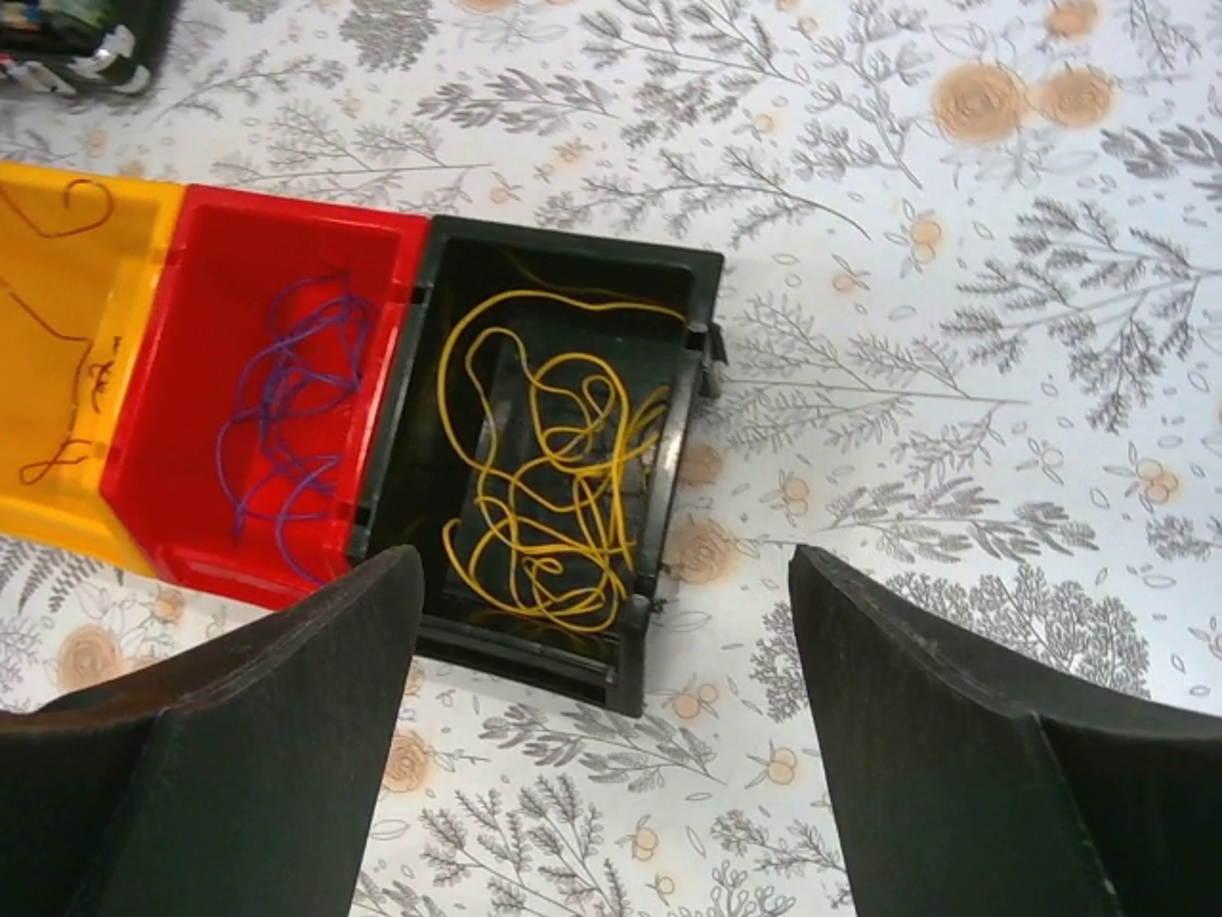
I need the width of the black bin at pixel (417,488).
About 4.6 in, judging by the image.
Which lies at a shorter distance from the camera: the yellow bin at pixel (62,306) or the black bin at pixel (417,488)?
The black bin.
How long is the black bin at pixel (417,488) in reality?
close to 7.1 in
